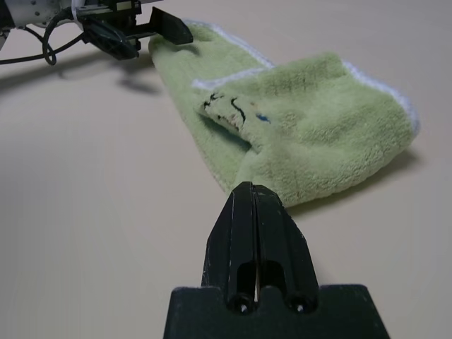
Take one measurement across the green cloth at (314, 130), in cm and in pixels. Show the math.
True size ≈ 20.6 cm
Edge pixels: (172, 97), (399, 151)
Size in the image = √((399 - 172)² + (151 - 97)²) = 233 px
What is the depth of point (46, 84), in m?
0.338
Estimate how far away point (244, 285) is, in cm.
7.5
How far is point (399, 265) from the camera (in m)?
0.150
